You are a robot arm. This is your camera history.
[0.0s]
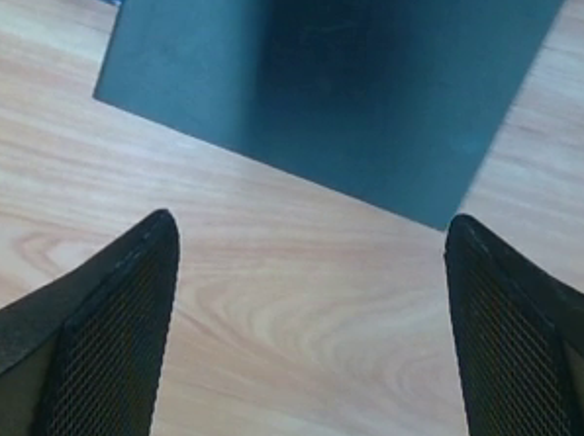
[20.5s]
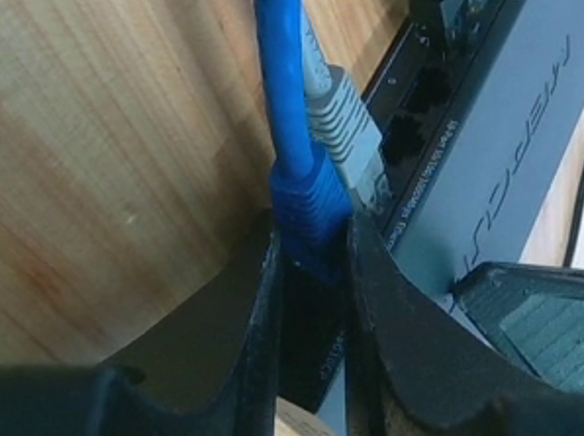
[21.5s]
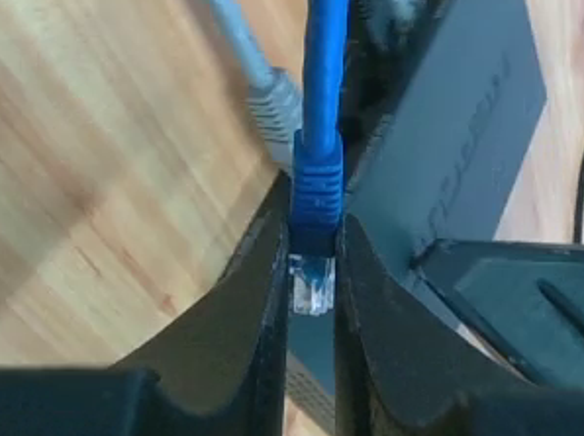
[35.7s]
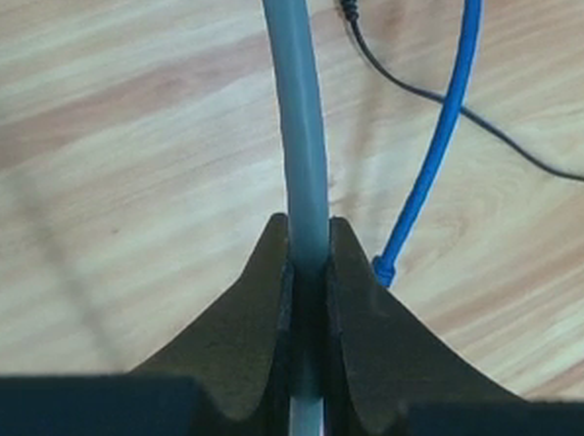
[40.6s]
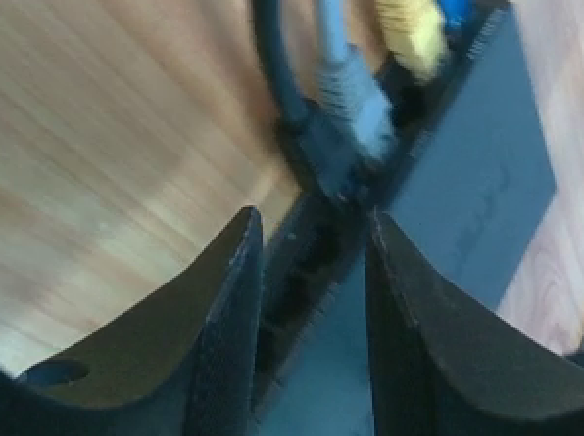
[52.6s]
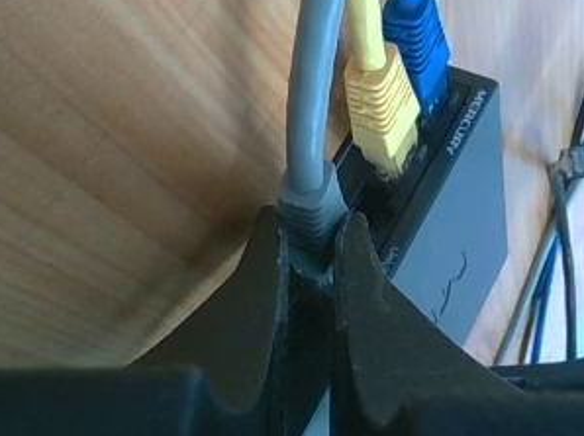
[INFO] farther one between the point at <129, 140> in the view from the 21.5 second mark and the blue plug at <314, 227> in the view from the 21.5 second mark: point at <129, 140> in the view from the 21.5 second mark
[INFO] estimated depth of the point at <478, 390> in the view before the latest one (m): 0.072
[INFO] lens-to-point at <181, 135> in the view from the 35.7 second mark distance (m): 0.273
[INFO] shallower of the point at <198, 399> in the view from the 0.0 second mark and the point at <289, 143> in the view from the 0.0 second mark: point at <289, 143> in the view from the 0.0 second mark
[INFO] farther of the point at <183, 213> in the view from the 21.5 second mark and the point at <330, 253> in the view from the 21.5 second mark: point at <183, 213> in the view from the 21.5 second mark
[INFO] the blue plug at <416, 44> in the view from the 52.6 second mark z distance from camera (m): 0.145
